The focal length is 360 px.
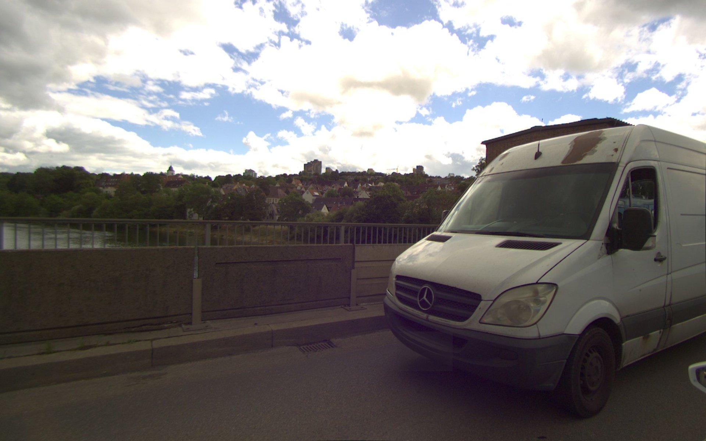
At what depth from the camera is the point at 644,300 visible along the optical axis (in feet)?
10.9

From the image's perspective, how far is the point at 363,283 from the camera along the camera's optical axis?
17.7 ft

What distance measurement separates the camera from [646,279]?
3337 millimetres

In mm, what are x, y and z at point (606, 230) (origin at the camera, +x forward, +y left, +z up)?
(3240, -2240, -61)

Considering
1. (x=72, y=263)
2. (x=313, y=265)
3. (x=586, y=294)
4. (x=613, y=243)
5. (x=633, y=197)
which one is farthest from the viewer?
(x=313, y=265)

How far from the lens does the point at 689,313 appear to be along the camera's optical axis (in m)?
3.83

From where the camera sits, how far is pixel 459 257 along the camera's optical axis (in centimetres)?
387

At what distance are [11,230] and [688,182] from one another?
8105mm

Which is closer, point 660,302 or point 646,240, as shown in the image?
point 646,240

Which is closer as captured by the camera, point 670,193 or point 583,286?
point 583,286

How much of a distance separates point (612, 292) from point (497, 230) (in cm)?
125

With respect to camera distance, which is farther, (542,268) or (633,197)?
(633,197)

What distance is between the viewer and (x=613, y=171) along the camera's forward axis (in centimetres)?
376

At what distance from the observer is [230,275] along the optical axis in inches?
174

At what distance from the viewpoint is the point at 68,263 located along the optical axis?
3582mm

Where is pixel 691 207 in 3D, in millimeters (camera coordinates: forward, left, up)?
(4078, -3780, 172)

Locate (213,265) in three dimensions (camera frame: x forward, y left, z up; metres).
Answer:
(4.34, 1.70, -0.49)

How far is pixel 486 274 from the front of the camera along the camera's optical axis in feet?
11.3

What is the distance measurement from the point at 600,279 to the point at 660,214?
0.89 meters

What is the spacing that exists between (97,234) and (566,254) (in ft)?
18.6

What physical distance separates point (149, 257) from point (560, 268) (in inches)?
161

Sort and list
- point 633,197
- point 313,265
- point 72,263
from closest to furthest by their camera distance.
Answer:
point 633,197 < point 72,263 < point 313,265

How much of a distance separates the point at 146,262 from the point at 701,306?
6222 mm
